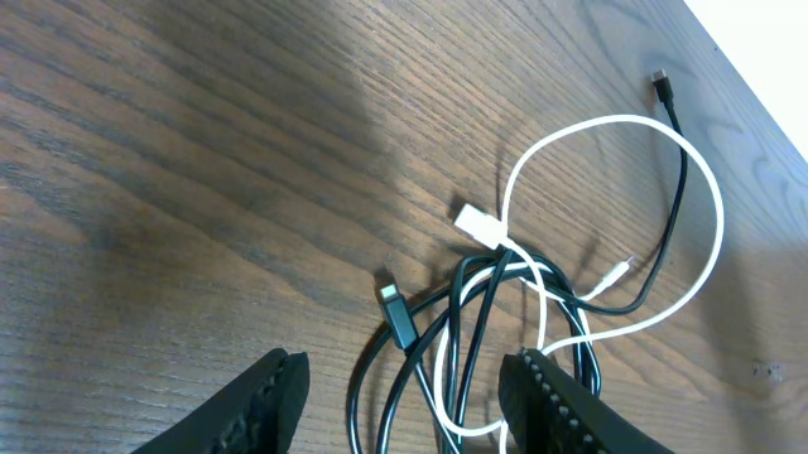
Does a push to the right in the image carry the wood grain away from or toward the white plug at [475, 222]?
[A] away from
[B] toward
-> B
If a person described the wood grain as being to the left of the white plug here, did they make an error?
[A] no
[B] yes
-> A
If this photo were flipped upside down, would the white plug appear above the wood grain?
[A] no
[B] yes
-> B
